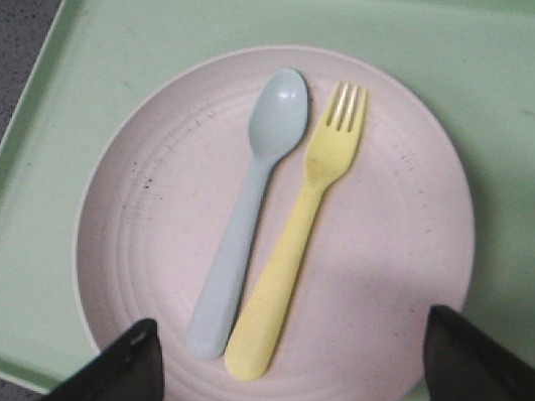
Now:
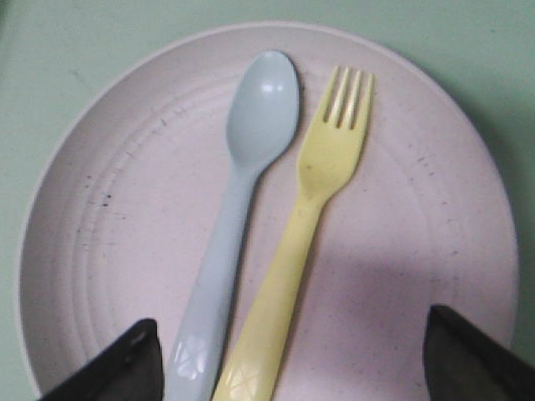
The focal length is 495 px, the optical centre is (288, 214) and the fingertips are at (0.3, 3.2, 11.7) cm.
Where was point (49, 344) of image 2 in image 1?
[98, 296]
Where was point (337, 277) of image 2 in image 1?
[333, 249]
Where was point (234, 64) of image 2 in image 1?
[257, 79]
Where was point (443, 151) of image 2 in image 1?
[421, 150]
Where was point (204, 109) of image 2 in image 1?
[231, 113]
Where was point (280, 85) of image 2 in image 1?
[293, 95]
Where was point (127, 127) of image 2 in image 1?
[168, 125]
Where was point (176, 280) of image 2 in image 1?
[202, 249]
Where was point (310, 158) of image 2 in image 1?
[315, 153]
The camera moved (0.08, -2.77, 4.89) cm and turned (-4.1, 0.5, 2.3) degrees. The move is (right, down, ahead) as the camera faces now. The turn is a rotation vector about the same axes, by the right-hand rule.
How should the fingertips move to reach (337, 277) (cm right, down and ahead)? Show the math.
Match in image 1: (333, 249)
Lens distortion: small
Corrected for the turn = (333, 249) rotated by (4.1, -0.5, -2.3) degrees = (329, 212)
Disparity in y = 212 − 277 = -65 px
Pixels from centre = 212 − 214 = -2 px
Depth = (focal length × move down − pixels from centre × move ahead) ÷ disparity = (495 × (-2.77) − (-2) × 4.89) ÷ (-65) = (-1371.15 − (-9.78)) ÷ (-65) = -1361.37 ÷ (-65) = 20.9 cm
Right of the camera = (x − centre x) × depth ÷ focal length = (337 − 288) × 20.9 ÷ 495 = 2.1 cm
Down from the camera = (y − centre y) × depth ÷ focal length = (277 − 214) × 20.9 ÷ 495 = 2.7 cm
Offset = (right, down, depth) − fingertips = (2.1, 2.7, 20.9) − (0.3, 3.2, 11.7) = (1.8, -0.5, 9.2) cm
If I closed now, would that point be between the fingertips? no
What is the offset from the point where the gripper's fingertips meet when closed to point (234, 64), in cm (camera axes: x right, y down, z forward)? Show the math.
Match in image 1: (257, 79)
Lens distortion: small, but there's too little parallax to triangulate reliably
Depth by eye ≈ 22.1 cm
Right of the camera = (x − centre x) × depth ÷ focal length = (234 − 288) × 22.1 ÷ 495 = -2.4 cm
Down from the camera = (y − centre y) × depth ÷ focal length = (64 − 214) × 22.1 ÷ 495 = -6.7 cm
Offset = (right, down, depth) − fingertips = (-2.4, -6.7, 22.1) − (0.3, 3.2, 11.7) = (-2.7, -9.9, 10.4) cm
If I closed now, would that point be between the fingertips? no
